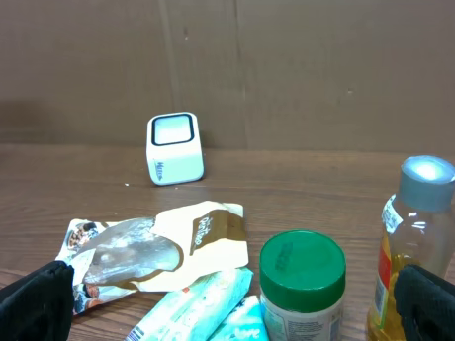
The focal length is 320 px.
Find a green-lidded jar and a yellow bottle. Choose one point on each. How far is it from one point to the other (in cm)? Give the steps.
Green-lidded jar: at (303, 262), depth ≈ 24.0 cm
Yellow bottle: at (419, 230), depth ≈ 20.0 cm
Offset in the image plane ≈ 7.3 cm
Depth offset = 24.0 - 20.0 = 4.0 cm
Distance = √(offset in the image plane² + depth offset²) = √(7.3² + 4.0²) = 8.3 cm
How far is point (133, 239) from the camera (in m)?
0.366
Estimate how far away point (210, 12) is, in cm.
56.9
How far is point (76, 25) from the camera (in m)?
0.646
